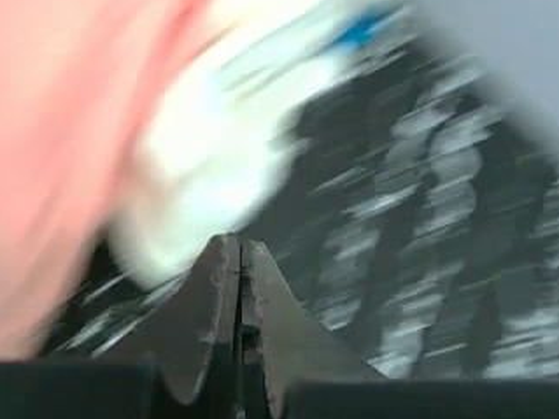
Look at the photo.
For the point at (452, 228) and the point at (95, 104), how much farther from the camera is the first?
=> 293mm.
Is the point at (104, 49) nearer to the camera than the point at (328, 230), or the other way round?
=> The point at (104, 49).
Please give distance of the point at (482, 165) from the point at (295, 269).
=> 223mm.
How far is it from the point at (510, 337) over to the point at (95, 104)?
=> 402mm.
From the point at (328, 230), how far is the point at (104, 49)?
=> 273mm.
